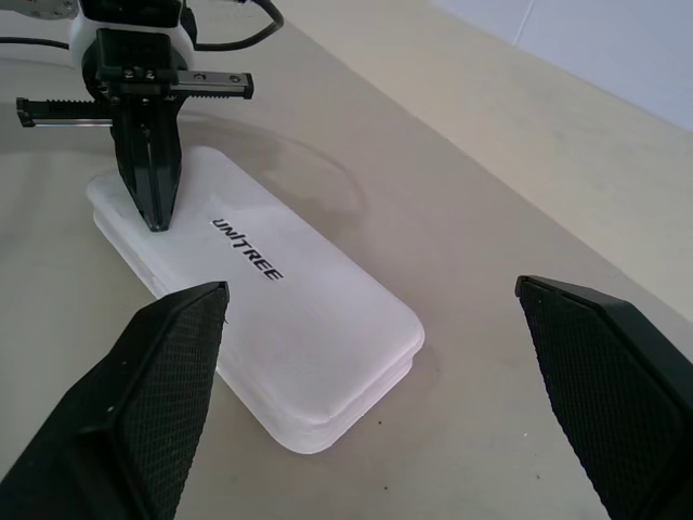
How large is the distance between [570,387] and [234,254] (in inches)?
7.11

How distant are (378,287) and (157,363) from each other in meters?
0.169

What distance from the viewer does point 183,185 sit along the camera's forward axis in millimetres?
262

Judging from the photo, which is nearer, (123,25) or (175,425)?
(175,425)

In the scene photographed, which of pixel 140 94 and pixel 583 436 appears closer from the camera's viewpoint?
pixel 583 436

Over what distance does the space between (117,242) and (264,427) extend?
0.134 meters

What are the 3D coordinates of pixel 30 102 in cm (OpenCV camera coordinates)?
(-16.8, -8.6, 23.1)

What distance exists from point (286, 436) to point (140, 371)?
0.419 ft

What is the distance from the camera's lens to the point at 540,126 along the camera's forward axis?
49.8cm

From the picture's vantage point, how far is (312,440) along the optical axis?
0.176 metres

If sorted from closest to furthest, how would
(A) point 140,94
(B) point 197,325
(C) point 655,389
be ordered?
(C) point 655,389
(B) point 197,325
(A) point 140,94

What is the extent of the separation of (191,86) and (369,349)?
0.169 meters

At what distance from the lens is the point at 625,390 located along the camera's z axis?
65 mm

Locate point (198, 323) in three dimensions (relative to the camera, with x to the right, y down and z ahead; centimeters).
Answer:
(-2.7, 1.2, 8.4)

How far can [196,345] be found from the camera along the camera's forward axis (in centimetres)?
8.2

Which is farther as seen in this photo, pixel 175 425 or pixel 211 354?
pixel 211 354

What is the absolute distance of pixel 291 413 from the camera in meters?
0.171

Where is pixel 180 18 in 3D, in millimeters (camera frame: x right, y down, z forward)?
(-88, -134, 235)

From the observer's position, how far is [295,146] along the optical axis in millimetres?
349

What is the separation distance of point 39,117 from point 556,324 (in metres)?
0.267

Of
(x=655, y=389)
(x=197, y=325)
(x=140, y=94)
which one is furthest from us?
(x=140, y=94)

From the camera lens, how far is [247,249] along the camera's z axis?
9.11 inches

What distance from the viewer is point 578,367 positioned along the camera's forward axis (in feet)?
0.252
